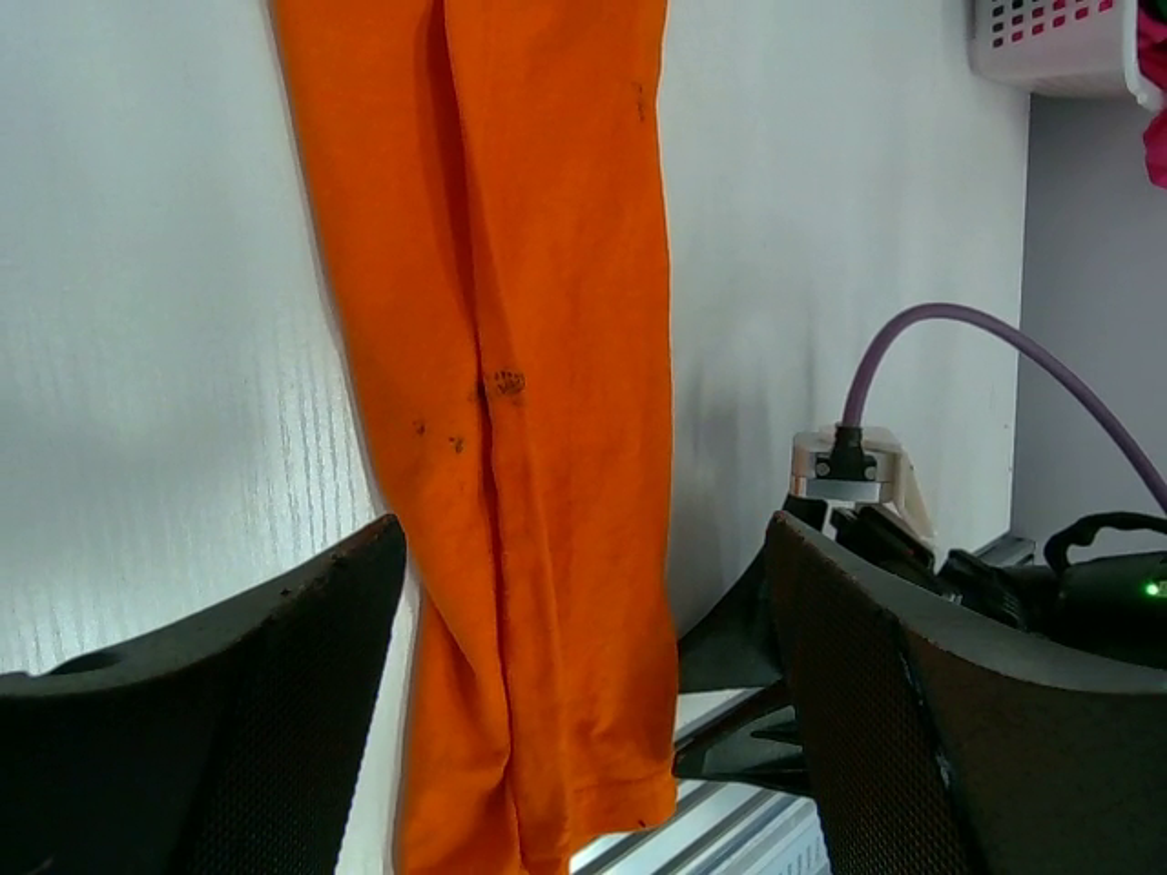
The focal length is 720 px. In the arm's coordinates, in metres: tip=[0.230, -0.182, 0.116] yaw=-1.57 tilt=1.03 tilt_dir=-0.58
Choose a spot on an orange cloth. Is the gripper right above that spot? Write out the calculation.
Orange cloth: pixel (476, 132)
Going straight down, the gripper lands at: (349, 477)
Offset right in the picture ~ 0.036 m
Offset up in the picture ~ 0.111 m
Picture right, in the arm's axes = (cos(yaw), sin(yaw)) = (cos(-1.57), sin(-1.57)) = (0.001, -1.000)
Picture up, in the arm's axes = (-sin(yaw), cos(yaw)) = (1.000, 0.001)
Move = offset right * picture right + offset up * picture up = 0.036 * (0.001, -1.000) + 0.111 * (1.000, 0.001) = (0.111, -0.036) m
New position = tip + move = (0.230, -0.182) + (0.111, -0.036) = (0.341, -0.218) m
Distance to move = sqrt(0.111**2 + (-0.036)**2) = 0.117 m
Lined up (within 0.02 m)? 0.117 >= 0.02, so no
